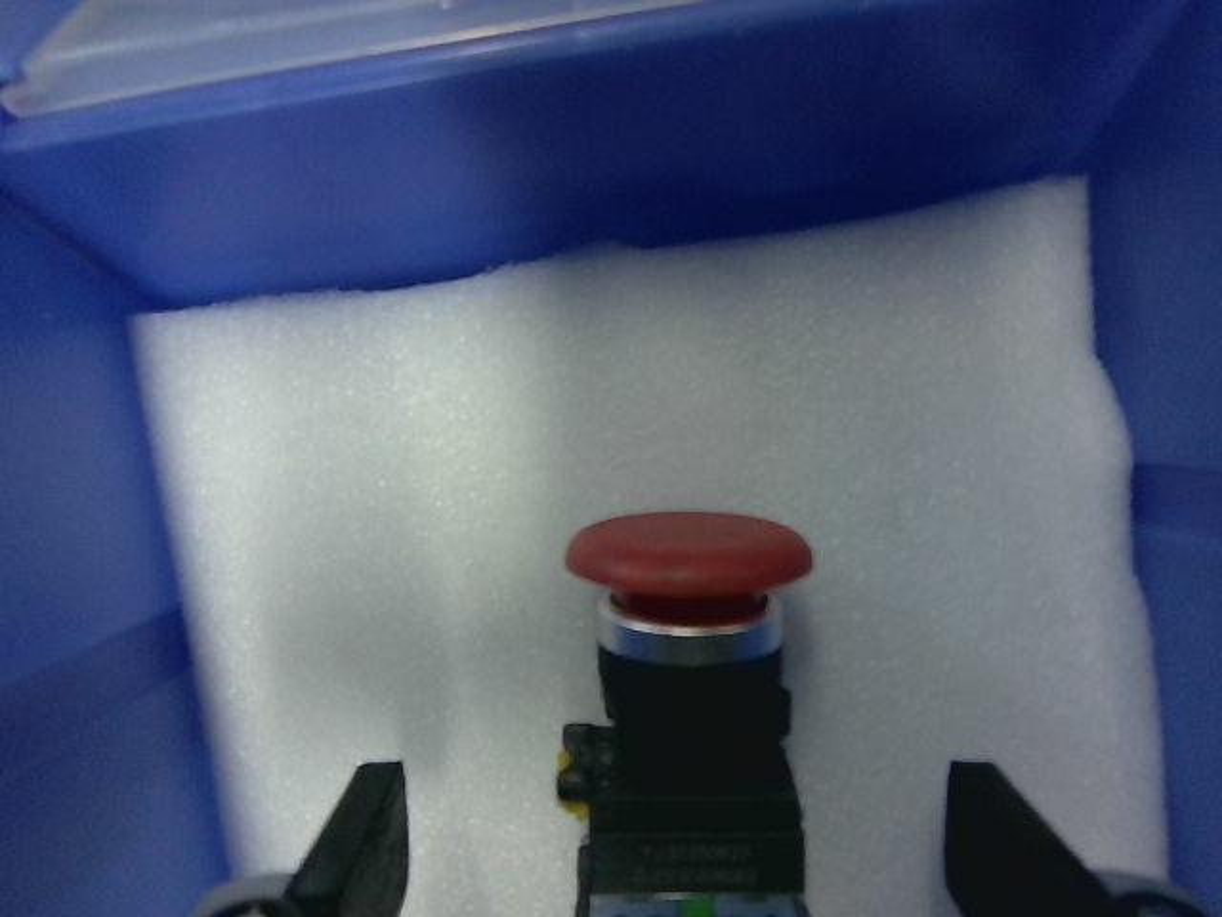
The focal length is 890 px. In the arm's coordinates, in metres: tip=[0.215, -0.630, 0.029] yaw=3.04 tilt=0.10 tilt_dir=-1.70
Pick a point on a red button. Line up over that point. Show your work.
Red button: pixel (676, 568)
Where the gripper would land: (684, 779)
Offset right in the picture ≈ -0.003 m
Offset up in the picture ≈ 0.043 m
Picture right, in the arm's axes = (cos(yaw), sin(yaw)) = (cos(3.04), sin(3.04)) = (-0.995, 0.101)
Picture up, in the arm's axes = (-sin(yaw), cos(yaw)) = (-0.101, -0.995)
Move = offset right · picture right + offset up · picture up = -0.003 · (-0.995, 0.101) + 0.043 · (-0.101, -0.995) = (-0.001, -0.043) m
Goal = tip + move = (0.215, -0.630) + (-0.001, -0.043) = (0.214, -0.673) m
Distance to move = √((-0.001)² + (-0.043)²) = 0.043 m
Lined up before moving (within 0.02 m)? 0.043 ≥ 0.02, so no
